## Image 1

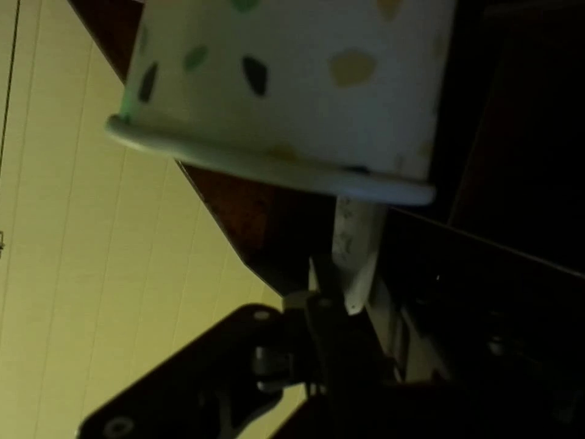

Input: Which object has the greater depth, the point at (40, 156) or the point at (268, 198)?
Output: point at (40, 156)
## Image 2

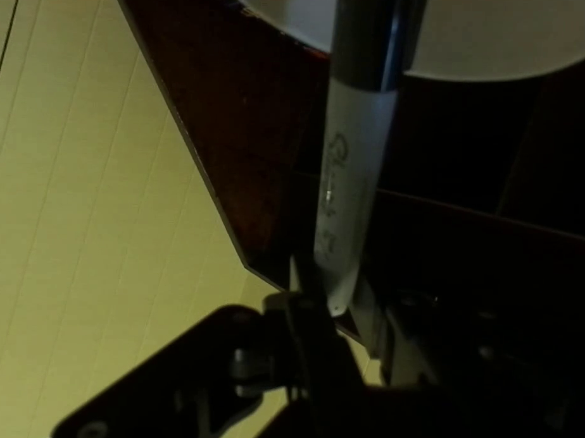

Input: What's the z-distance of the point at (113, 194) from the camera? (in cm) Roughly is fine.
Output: 80
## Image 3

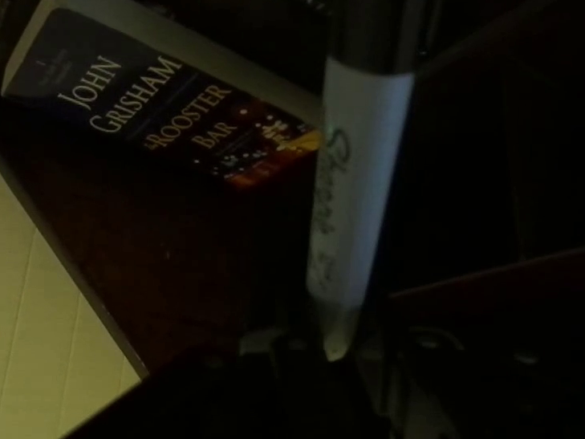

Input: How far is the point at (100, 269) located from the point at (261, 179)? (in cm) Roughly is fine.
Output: 14
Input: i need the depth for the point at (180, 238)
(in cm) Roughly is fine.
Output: 46
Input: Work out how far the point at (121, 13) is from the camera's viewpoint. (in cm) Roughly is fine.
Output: 32
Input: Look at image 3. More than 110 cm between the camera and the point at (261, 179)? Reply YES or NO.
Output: NO.
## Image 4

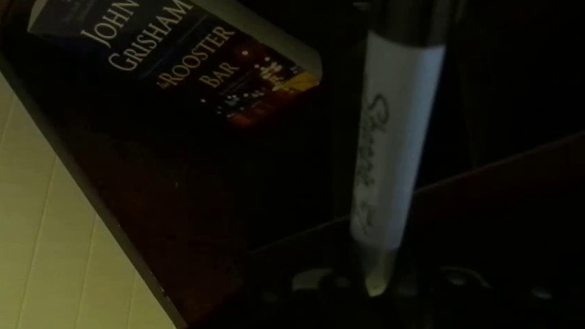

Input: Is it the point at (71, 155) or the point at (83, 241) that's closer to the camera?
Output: point at (71, 155)
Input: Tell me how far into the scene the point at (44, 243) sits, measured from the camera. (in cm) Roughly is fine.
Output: 76
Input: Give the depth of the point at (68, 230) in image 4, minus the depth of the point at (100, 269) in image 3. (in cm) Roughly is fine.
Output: 37
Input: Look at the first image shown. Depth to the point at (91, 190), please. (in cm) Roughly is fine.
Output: 79
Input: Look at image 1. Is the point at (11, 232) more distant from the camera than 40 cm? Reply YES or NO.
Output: YES.
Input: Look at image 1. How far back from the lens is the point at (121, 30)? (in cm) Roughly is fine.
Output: 39
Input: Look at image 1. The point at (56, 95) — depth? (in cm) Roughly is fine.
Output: 73
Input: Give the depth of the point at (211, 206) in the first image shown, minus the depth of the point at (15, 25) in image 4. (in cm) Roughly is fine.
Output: 8
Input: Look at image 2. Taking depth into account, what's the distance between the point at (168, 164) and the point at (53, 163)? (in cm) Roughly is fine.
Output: 20
